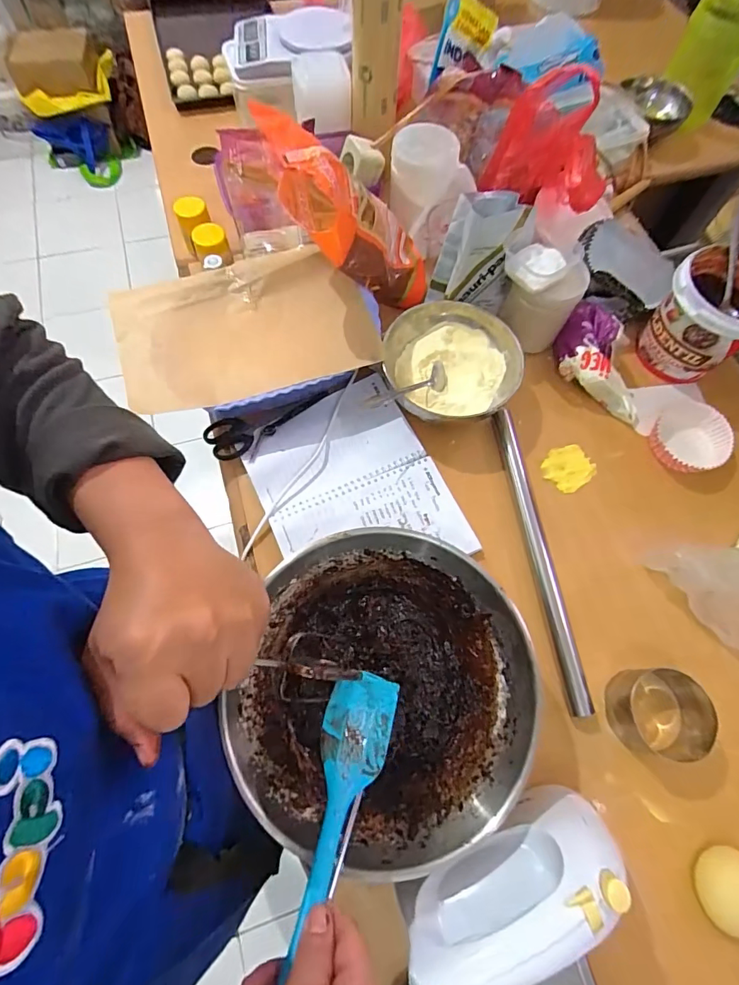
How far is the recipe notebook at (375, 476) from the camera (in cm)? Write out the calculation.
Edge pixels: (253, 535), (476, 535)
Real span across the view ≈ 26.8 cm
Apparent span = 476 − 253 = 223 px
Focal length ≈ 450 px
Depth = focal length × real span ÷ apparent span = 450 × 26.8 ÷ 223 = 54.1 cm
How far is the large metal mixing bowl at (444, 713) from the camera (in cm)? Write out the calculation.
Edge pixels: (377, 528), (377, 884)
Real span across the view ≈ 33.0 cm
Apparent span = 884 − 528 = 356 px
Depth = focal length × real span ÷ apparent span = 450 × 33.0 ÷ 356 = 41.7 cm
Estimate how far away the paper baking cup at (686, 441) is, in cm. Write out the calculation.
Edge pixels: (649, 437), (734, 438)
Real span across the view ≈ 10.8 cm
Apparent span = √((734 − 649)² + (438 − 437)²) = 85 px
Depth = focal length × real span ÷ apparent span = 450 × 10.8 ÷ 85 = 57.2 cm
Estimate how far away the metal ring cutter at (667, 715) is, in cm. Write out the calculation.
Edge pixels: (606, 715), (717, 715)
Real span across the view ≈ 10.9 cm
Apparent span = 717 − 606 = 111 px
Depth = focal length × real span ÷ apparent span = 450 × 10.9 ÷ 111 = 44.2 cm
